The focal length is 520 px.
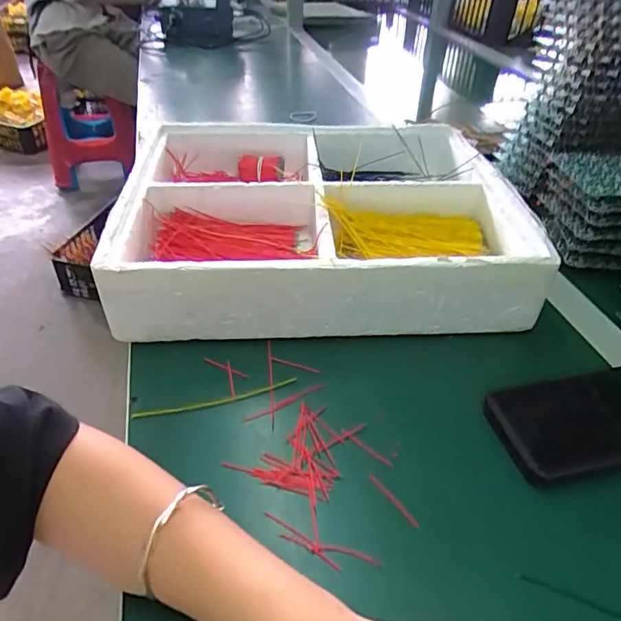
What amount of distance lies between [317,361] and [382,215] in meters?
0.182

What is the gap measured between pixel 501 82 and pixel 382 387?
1354 millimetres

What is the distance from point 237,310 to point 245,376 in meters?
0.055

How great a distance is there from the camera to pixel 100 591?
1023mm

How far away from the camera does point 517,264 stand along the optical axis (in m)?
0.420

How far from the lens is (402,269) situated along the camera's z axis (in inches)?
16.30

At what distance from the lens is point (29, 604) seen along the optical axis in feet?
3.245

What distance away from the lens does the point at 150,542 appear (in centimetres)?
26.3

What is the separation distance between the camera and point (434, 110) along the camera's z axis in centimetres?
167.2

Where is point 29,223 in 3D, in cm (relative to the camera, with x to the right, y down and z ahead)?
(-121.1, -37.5, 222.5)

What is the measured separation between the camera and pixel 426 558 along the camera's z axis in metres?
0.307

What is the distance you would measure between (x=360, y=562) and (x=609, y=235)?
0.435 m

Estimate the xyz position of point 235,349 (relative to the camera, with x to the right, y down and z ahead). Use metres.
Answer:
(-0.066, 0.034, 0.455)

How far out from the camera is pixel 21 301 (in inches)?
71.15

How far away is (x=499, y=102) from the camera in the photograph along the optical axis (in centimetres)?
151.0

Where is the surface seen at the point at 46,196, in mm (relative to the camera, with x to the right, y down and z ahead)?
(-1301, -563, 2539)

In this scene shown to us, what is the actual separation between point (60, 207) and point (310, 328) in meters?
2.336

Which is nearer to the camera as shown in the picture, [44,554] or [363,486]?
[363,486]

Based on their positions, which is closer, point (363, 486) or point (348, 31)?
point (363, 486)

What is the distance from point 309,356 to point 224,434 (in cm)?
10.5

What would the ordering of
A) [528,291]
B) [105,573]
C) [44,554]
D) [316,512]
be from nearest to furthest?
[105,573] < [316,512] < [528,291] < [44,554]

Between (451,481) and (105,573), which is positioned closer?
(105,573)

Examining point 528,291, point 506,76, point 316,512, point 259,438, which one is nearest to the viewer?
point 316,512
